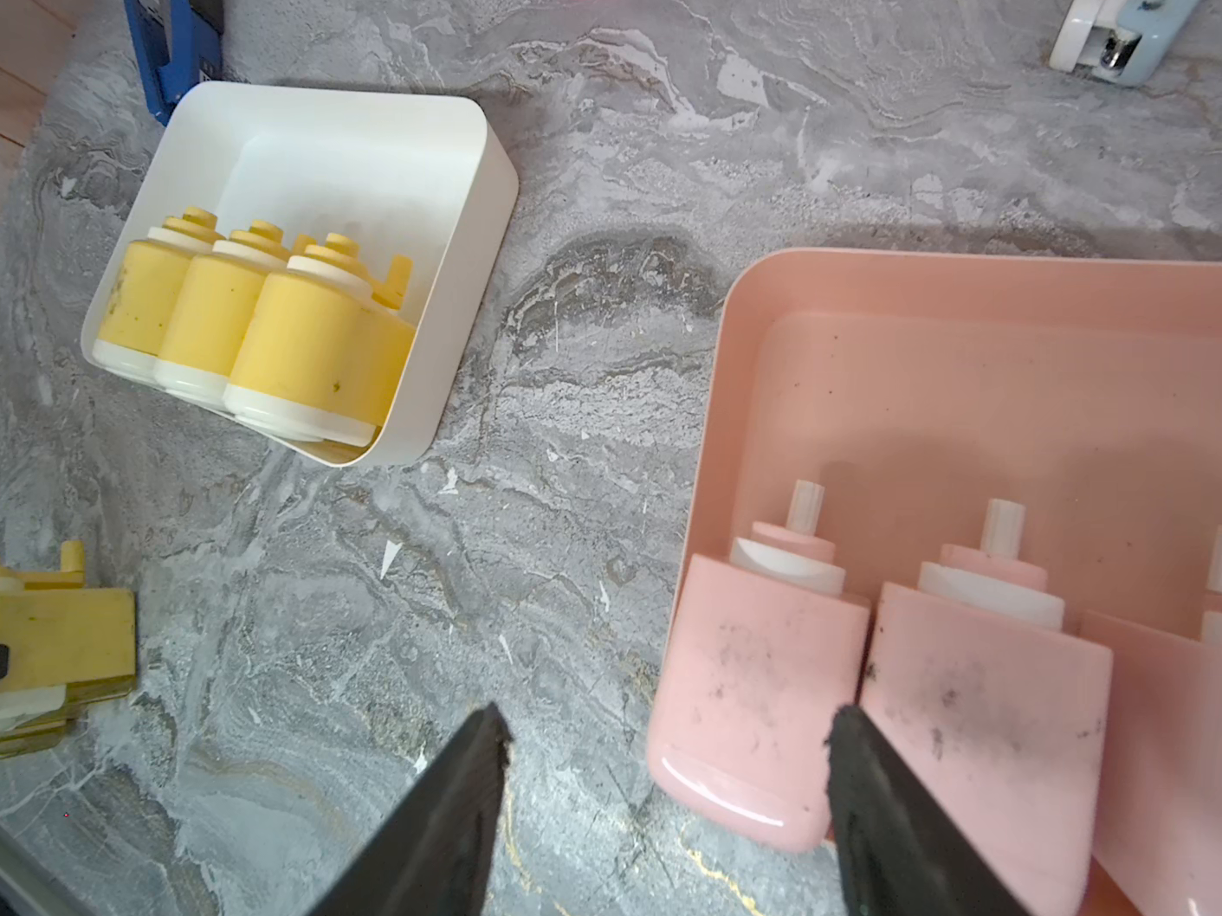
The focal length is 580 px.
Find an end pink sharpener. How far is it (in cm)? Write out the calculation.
Pixel: (763, 660)
Endpoints: (669, 641), (856, 678)
Apparent span = √((856 − 669)² + (678 − 641)²) = 191 px
Actual span ≈ 5.2 cm
Distance from the camera = focal length × actual span / apparent span = 580 × 5.2 / 191 = 15.8 cm
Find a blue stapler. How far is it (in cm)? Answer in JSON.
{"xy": [174, 24], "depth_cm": 43.9}
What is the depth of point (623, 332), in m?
0.288
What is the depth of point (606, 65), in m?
0.326
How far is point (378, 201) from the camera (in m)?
0.359
